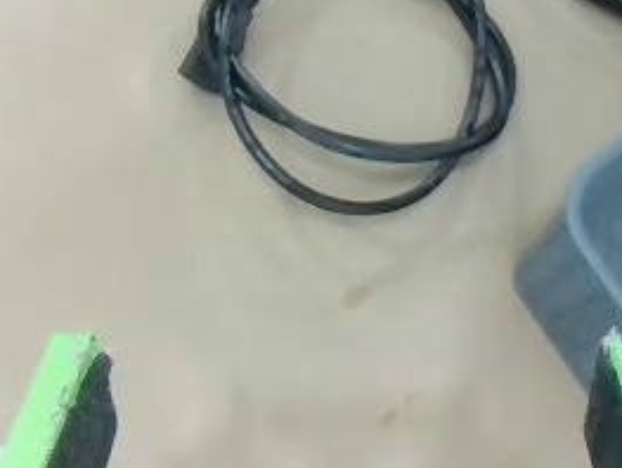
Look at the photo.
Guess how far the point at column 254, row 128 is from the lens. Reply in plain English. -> Measured from the camera, the point at column 254, row 128 is 42.5 cm away.
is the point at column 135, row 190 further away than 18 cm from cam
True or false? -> True
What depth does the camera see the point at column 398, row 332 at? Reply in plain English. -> The estimated depth of the point at column 398, row 332 from the camera is 40.3 cm.
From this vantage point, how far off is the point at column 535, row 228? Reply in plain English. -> From the lens, the point at column 535, row 228 is about 41.3 cm away.
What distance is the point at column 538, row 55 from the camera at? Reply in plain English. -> The picture puts the point at column 538, row 55 at a depth of 43.3 cm.
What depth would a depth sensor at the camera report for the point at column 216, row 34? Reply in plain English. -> The point at column 216, row 34 sits 39.9 cm from the camera.
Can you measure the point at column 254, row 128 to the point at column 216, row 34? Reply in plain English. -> A string stretched from the point at column 254, row 128 to the point at column 216, row 34 would measure 5.2 cm.
